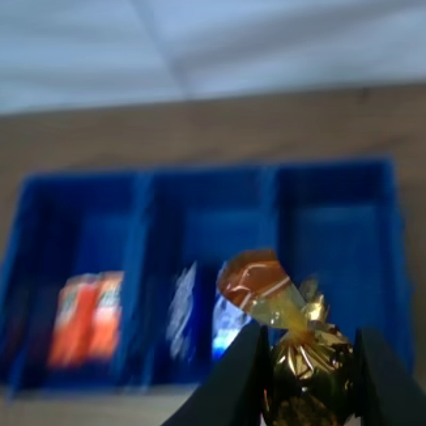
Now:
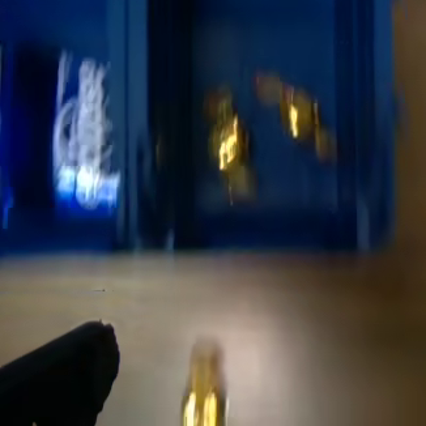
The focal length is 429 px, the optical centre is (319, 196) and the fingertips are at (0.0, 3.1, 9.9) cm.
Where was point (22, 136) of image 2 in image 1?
[199, 312]
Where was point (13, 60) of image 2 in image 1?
[201, 268]
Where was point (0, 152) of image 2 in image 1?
[189, 321]
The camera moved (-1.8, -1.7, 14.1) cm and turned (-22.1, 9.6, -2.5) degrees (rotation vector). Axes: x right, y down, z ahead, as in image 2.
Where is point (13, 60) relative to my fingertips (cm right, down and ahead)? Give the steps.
Match in image 1: (201, 268)
Lens distortion: small
Corrected for the turn = (201, 268) rotated by (22.1, -9.6, 2.5) degrees = (117, 92)
Disparity in x = 117 - 13 = 104 px
Pixels from centre = 117 - 319 = -202 px
Depth = (focal length * move right - pixels from centre * move ahead) / disparity = (429 * (-1.8) - (-202) * 14.1) / 104 = (-772.2 - (-2848.2)) / 104 = 2076 / 104 = 20.0 cm
Right of the camera = (x - centre x) * depth / focal length = (13 - 319) * 20.0 / 429 = -14.3 cm
Down from the camera = (y - centre y) * depth / focal length = (60 - 196) * 20.0 / 429 = -6.3 cm
Offset = (right, down, depth) - fingertips = (-14.3, -6.3, 20.0) - (0.0, 3.1, 9.9) = (-14.3, -9.4, 10.1) cm
Between the fingers? no
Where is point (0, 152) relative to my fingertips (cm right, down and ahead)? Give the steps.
Match in image 1: (189, 321)
Lens distortion: small
Corrected for the turn = (189, 321) rotated by (22.1, -9.6, 2.5) degrees = (109, 147)
Disparity in x = 109 - 0 = 109 px
Pixels from centre = 109 - 319 = -210 px
Depth = (focal length * move right - pixels from centre * move ahead) / disparity = (429 * (-1.8) - (-210) * 14.1) / 109 = (-772.2 - (-2961)) / 109 = 2188.8 / 109 = 20.1 cm
Right of the camera ~ -15.1 cm
Down from the camera ~ -2.1 cm
Offset = (right, down, depth) - fingertips = (-15.1, -2.1, 20.1) - (0.0, 3.1, 9.9) = (-15.1, -5.2, 10.2) cm
Between the fingers? no
